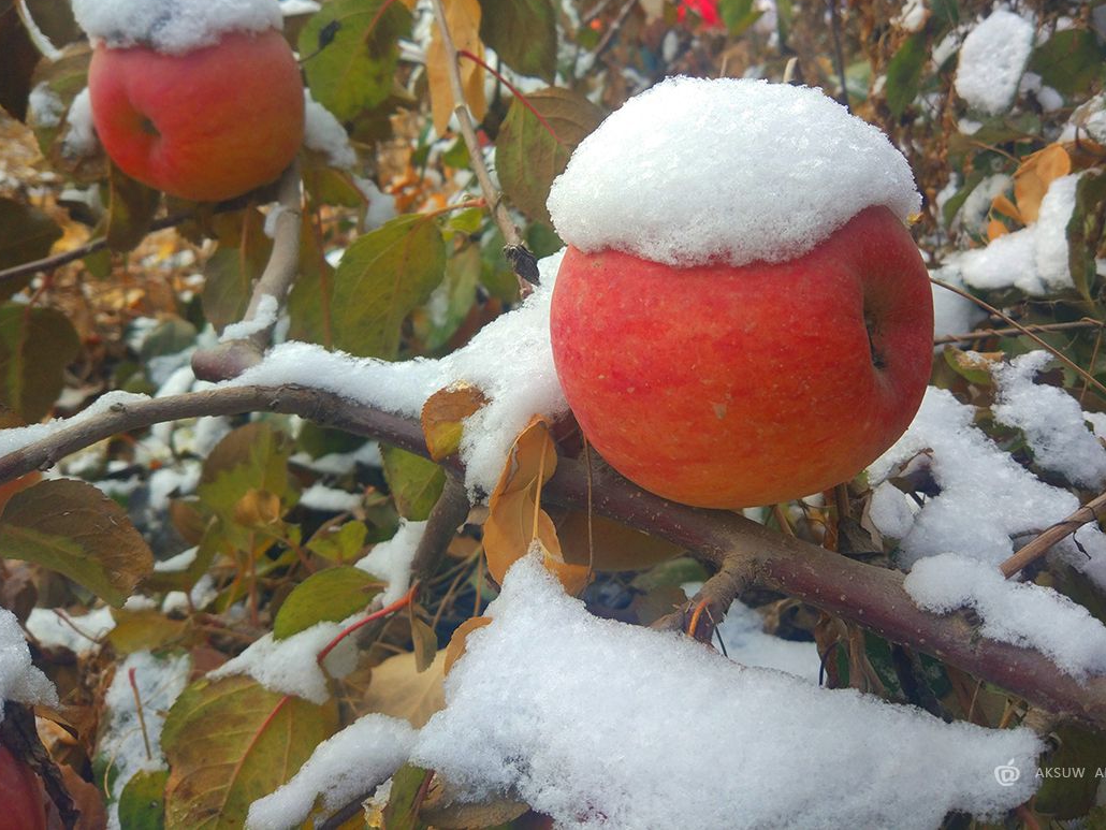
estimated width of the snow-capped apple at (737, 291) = 82 millimeters
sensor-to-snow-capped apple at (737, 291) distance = 200 millimeters
